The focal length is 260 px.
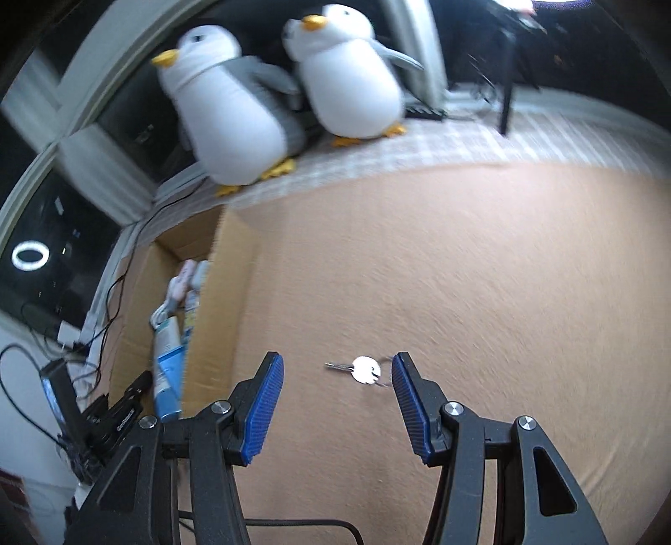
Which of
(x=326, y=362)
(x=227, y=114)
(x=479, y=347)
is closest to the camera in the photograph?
(x=479, y=347)

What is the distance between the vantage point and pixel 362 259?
0.772 ft

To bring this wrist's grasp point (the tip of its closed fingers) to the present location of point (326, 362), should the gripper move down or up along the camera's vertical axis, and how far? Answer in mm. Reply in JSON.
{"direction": "down", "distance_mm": 21}

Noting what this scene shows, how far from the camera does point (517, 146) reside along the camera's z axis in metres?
0.230

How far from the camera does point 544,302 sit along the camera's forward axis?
159 mm

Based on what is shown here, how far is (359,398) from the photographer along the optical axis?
18.4cm

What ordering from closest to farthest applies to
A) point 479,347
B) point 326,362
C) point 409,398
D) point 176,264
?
point 409,398
point 479,347
point 326,362
point 176,264

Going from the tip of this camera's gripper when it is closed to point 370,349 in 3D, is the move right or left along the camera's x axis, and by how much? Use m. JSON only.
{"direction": "right", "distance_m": 0.025}

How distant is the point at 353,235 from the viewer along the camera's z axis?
0.250m

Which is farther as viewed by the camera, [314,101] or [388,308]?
[314,101]

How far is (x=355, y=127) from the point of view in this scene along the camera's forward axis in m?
0.291

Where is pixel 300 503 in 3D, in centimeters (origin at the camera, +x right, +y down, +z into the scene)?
(-2.9, 17.3, 15.8)

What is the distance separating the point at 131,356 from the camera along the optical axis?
0.249 meters

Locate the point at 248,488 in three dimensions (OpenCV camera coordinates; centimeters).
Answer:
(-8.0, 17.8, 17.5)

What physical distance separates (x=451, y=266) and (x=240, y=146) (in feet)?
0.985

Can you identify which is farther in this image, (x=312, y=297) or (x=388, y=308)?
(x=312, y=297)

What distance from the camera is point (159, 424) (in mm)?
60

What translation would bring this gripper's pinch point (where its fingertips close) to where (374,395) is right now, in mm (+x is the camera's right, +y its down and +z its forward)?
(27, 41, 52)

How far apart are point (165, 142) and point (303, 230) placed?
523 mm

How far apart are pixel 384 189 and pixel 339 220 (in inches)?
2.41

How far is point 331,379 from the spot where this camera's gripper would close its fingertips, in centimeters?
7.6

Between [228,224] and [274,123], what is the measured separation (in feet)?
0.560

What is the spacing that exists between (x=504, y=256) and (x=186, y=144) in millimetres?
478

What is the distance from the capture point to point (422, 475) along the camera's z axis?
14.2cm

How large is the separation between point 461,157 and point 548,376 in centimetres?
24.9

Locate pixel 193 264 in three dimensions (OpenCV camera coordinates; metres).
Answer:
(-0.182, -0.035, 0.294)

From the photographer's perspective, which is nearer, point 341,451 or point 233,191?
point 341,451
